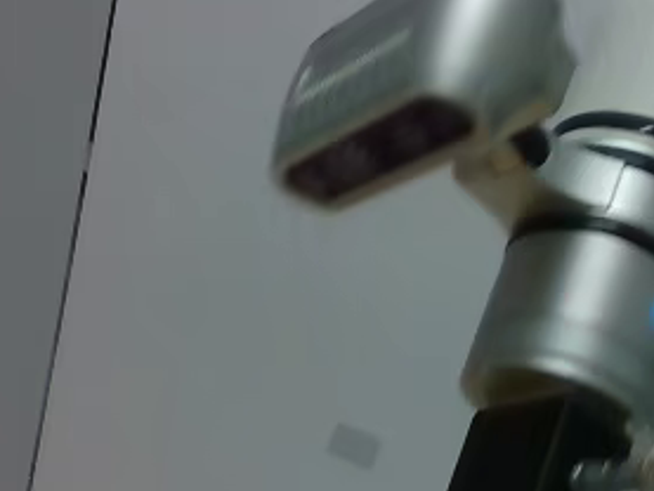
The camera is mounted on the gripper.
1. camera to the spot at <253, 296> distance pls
90.0 cm
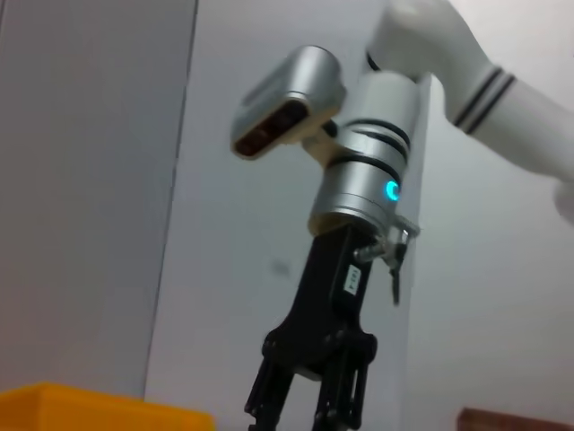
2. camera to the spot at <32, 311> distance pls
61.3 cm
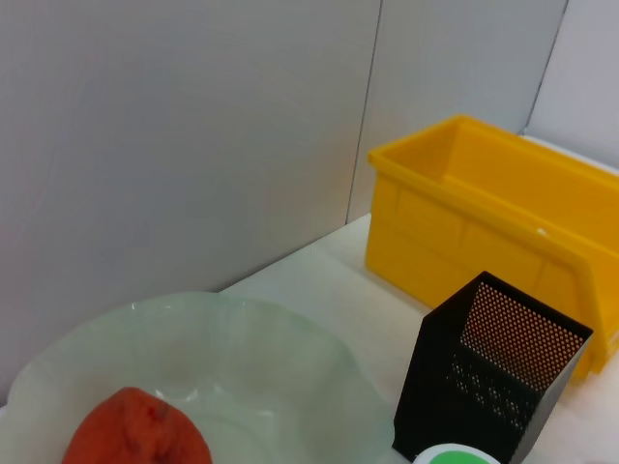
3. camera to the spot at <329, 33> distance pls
45.6 cm
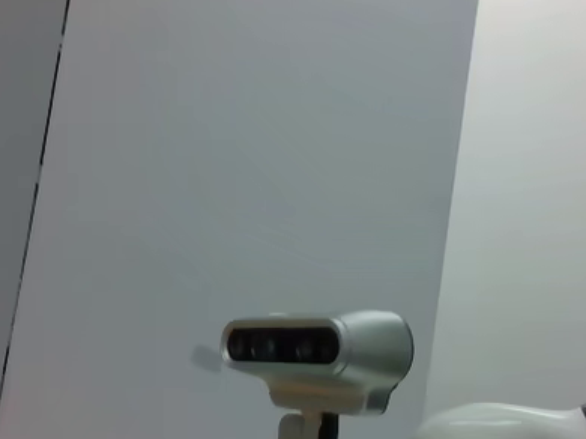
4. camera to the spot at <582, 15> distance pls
257.8 cm
